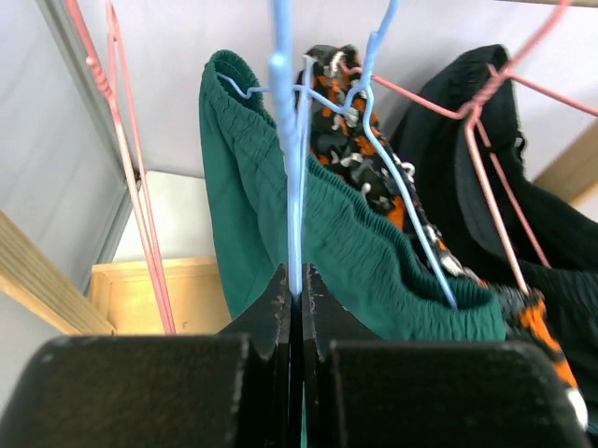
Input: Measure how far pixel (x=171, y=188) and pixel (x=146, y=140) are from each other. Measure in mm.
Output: Around 104 mm.
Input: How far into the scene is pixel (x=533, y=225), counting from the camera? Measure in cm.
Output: 35 cm, roughly.
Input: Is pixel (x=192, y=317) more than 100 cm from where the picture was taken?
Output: no
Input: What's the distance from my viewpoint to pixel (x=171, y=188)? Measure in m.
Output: It's 0.72 m away.
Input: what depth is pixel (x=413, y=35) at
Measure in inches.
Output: I'd say 18 in.
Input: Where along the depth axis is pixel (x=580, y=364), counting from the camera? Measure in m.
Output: 0.28 m or so.
